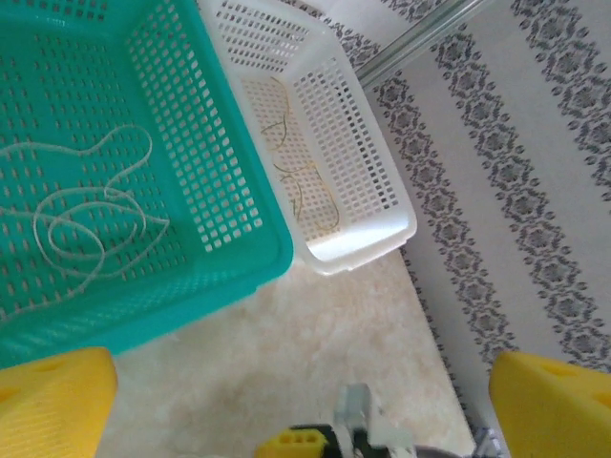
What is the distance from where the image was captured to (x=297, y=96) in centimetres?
60.5

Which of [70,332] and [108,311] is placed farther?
[108,311]

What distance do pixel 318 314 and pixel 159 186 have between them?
25.2 cm

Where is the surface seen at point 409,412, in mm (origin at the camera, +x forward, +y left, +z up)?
(553, -163, -268)

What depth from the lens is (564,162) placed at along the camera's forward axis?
0.581 metres

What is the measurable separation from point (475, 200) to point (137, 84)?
573mm

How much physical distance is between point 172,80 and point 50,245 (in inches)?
7.83

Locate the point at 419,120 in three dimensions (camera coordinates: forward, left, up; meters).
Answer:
(0.724, -0.233, 0.216)

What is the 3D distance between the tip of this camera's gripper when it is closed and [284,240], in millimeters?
252

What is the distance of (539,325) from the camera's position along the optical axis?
62.9 cm

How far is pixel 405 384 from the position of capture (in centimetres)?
57.0

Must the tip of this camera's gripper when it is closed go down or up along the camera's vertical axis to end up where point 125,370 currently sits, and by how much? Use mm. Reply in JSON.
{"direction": "down", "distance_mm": 82}

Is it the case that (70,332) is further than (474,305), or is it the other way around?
(474,305)

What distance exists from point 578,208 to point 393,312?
327mm

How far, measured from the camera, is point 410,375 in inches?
23.09

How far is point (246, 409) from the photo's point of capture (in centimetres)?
37.6

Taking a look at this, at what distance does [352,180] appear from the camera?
579 millimetres

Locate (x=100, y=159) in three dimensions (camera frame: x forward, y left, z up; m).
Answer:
(0.355, 0.189, 0.069)

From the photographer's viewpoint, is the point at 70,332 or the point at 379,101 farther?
the point at 379,101

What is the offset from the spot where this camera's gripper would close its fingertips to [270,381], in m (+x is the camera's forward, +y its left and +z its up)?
(0.313, 0.032, -0.127)

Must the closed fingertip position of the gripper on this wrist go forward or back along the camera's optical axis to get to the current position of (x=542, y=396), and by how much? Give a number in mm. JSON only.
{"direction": "back", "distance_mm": 18}

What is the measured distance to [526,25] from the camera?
0.590m

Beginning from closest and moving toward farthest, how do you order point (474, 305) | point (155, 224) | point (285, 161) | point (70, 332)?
point (70, 332)
point (155, 224)
point (285, 161)
point (474, 305)

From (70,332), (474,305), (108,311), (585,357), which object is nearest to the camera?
(70,332)

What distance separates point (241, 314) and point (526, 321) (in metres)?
0.515

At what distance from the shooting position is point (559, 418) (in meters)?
0.071

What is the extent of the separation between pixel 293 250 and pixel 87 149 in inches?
8.49
